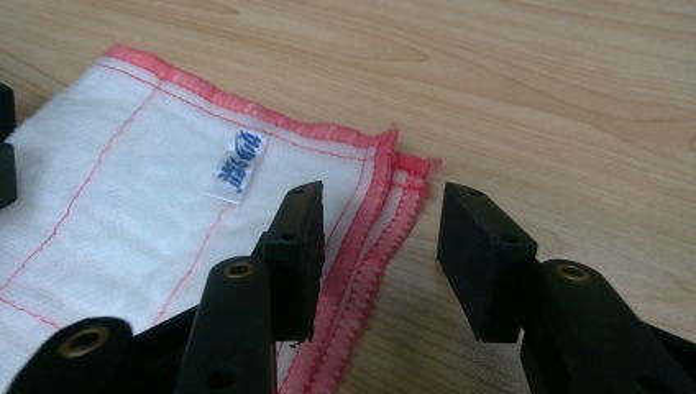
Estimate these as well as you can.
Can I get the width of the small blue-printed label in cm?
Answer:
1.0 cm.
